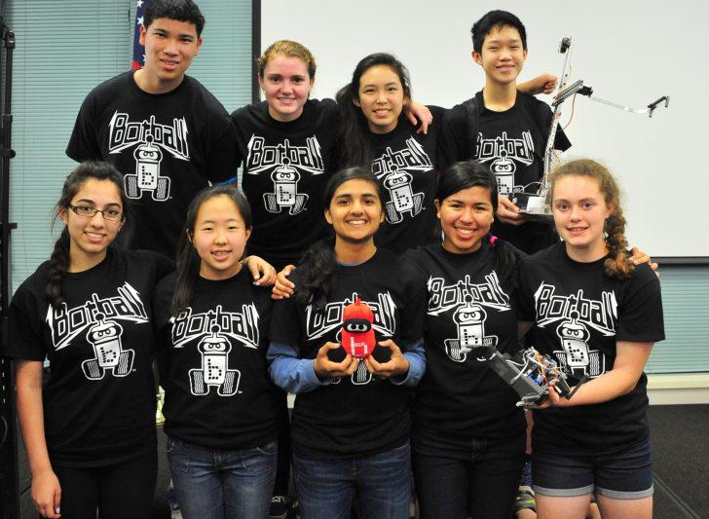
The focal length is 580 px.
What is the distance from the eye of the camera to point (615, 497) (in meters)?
1.94

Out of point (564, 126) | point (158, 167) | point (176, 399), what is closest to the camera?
point (176, 399)

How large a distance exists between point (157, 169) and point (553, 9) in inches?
121

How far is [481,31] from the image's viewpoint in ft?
8.11

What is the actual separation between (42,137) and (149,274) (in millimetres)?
2790

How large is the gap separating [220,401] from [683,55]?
401 cm

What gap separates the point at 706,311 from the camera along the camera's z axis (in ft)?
14.1

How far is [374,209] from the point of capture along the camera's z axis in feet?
6.06

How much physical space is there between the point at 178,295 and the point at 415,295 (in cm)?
76

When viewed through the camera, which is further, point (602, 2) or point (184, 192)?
point (602, 2)

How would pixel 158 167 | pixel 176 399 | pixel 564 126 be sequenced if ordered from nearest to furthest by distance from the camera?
pixel 176 399 → pixel 158 167 → pixel 564 126

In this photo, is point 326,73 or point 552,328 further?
point 326,73

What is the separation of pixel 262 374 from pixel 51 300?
690 mm

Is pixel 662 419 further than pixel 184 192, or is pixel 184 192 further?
pixel 662 419

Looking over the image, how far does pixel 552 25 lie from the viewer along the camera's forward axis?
3.97 metres

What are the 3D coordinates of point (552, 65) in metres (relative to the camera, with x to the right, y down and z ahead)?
(1.38, -1.36, 4.03)

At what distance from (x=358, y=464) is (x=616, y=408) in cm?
86

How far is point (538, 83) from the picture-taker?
8.43ft

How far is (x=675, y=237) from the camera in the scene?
165 inches

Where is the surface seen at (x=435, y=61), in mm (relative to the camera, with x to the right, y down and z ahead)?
(562, -1370, 3968)

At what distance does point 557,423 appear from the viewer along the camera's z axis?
6.43ft

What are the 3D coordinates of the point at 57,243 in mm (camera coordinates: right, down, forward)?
(-954, -50, 1828)

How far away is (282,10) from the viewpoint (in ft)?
12.6
